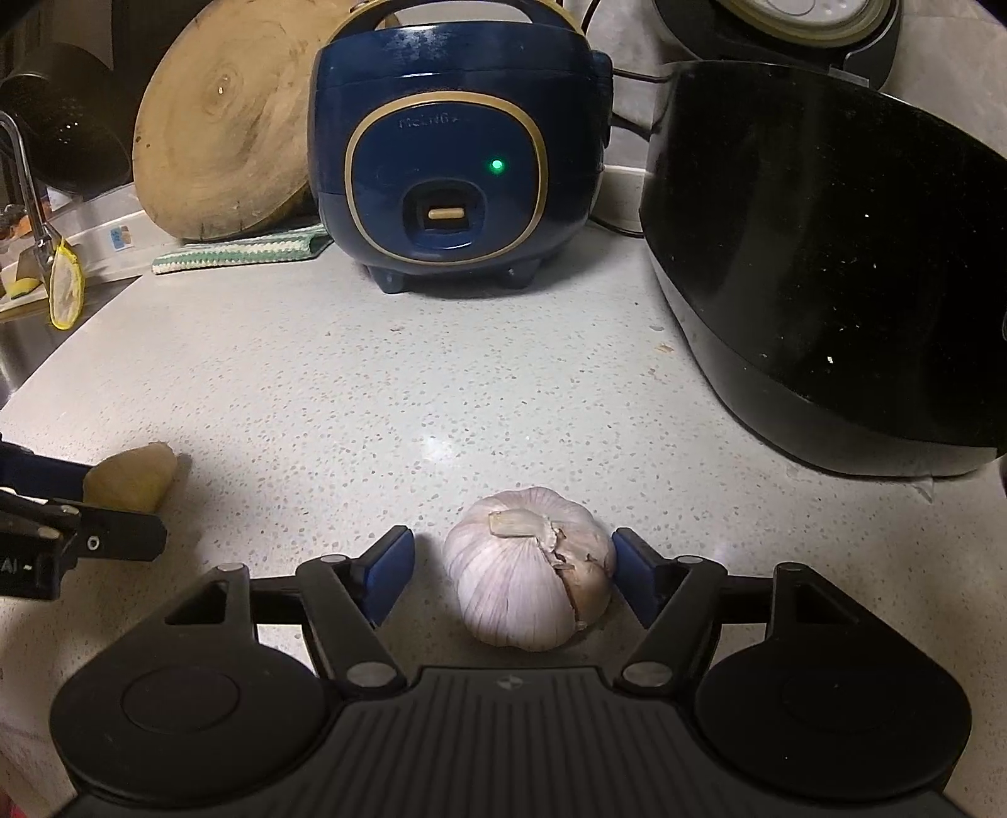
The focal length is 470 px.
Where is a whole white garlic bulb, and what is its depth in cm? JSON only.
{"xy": [532, 570], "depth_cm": 11.7}
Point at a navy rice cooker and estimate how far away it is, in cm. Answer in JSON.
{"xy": [452, 158], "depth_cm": 22.4}
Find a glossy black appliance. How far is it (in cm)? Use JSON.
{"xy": [819, 270], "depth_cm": 14.2}
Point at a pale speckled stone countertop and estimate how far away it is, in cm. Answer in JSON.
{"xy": [440, 390], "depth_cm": 23.9}
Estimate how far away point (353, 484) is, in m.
0.191
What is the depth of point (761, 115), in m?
0.138
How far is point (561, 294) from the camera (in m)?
0.321
